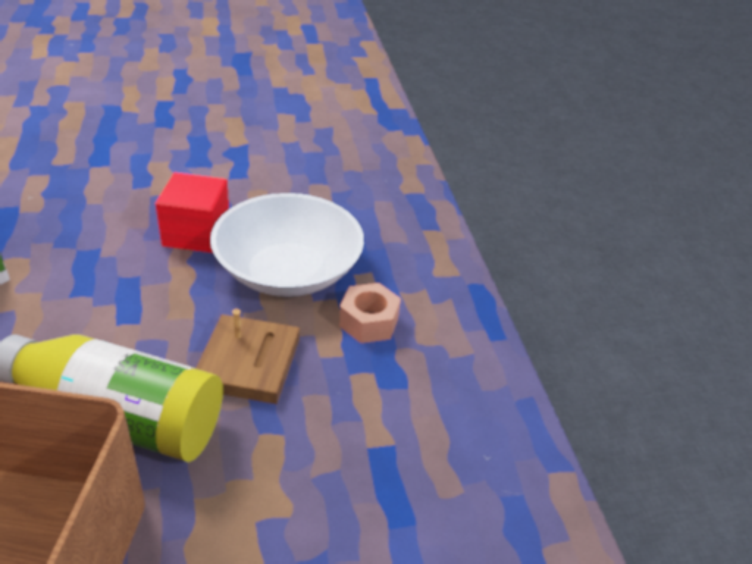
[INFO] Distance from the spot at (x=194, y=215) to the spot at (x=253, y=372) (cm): 14.9
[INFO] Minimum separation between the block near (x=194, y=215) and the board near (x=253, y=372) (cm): 8.1
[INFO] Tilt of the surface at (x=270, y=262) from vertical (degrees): 90
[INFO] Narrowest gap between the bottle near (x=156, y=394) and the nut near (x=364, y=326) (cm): 10.9
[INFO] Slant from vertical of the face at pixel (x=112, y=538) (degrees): 0
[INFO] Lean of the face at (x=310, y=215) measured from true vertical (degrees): 33
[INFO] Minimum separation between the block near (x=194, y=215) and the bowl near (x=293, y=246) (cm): 0.4
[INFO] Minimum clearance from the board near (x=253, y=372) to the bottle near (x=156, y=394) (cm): 1.3
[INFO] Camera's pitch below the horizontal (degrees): 41
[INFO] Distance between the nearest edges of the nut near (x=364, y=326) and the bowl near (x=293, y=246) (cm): 1.0
